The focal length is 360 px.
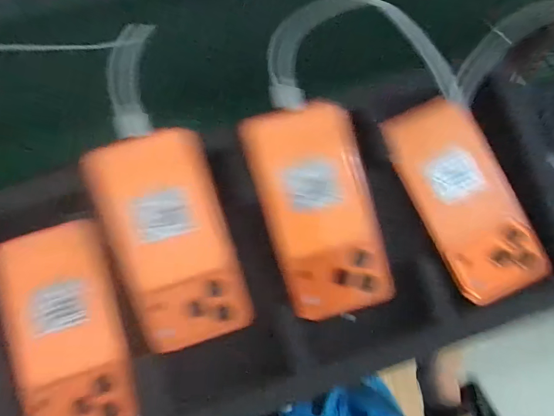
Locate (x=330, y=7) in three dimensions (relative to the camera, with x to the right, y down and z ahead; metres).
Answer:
(0.039, -0.144, 0.261)

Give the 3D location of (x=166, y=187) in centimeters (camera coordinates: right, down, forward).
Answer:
(-8.5, -1.6, 28.4)

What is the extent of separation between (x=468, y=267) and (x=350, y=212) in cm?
10.6

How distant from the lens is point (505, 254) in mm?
284

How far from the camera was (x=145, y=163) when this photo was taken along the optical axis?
280 millimetres

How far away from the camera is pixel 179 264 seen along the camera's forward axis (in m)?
0.282

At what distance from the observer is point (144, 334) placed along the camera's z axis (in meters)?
0.280

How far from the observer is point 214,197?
0.289 meters

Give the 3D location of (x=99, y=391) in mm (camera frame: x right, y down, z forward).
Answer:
(-132, 136, 275)

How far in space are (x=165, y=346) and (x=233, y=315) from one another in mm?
57

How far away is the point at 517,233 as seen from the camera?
288 mm

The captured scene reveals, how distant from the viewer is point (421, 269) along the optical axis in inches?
11.32

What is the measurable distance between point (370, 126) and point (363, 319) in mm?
158

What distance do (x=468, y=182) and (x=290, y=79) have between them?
169 mm

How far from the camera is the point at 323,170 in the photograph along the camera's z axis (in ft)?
0.933

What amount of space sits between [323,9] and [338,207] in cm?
14.7

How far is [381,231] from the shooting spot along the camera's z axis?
293 mm

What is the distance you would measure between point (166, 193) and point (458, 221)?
0.237 meters
